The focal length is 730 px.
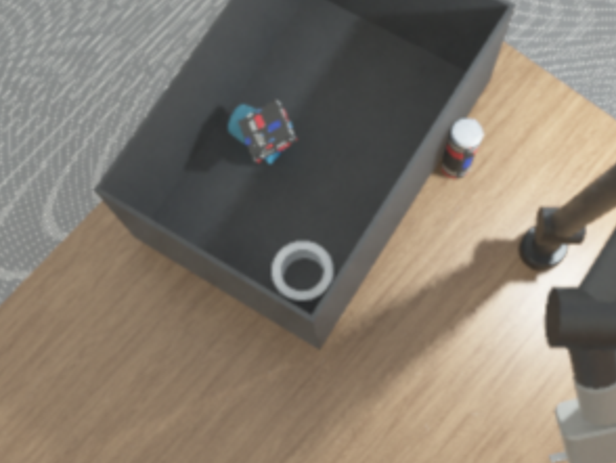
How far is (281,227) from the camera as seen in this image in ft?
4.366

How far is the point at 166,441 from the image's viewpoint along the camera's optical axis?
121.5 cm

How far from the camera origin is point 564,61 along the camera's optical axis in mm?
2100

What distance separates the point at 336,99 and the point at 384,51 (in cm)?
13.4

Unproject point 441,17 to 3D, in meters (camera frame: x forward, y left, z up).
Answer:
(1.325, -0.231, 0.366)

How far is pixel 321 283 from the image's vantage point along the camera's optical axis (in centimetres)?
124.0

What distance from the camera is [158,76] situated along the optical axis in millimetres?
2163

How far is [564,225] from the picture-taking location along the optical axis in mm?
1087

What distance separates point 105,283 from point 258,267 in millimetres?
279

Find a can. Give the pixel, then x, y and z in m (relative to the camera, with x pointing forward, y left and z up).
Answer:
[462, 147], at (1.226, -0.253, 0.135)

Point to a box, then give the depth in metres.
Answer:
(267,130), 1.278 metres

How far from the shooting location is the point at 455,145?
1.231 meters

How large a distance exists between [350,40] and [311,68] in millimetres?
94

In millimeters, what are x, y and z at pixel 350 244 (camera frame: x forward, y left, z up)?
(1312, -77, -24)

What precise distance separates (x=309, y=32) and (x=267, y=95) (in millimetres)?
153

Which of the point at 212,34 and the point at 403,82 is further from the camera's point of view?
the point at 403,82

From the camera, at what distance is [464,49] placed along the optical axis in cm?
136.2
